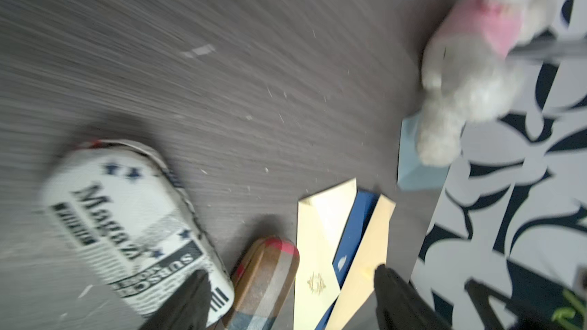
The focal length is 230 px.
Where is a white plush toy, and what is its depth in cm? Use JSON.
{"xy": [471, 81], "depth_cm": 24.7}
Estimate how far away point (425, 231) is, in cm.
61.4
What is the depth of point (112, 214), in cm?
13.0
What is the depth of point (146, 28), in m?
0.14
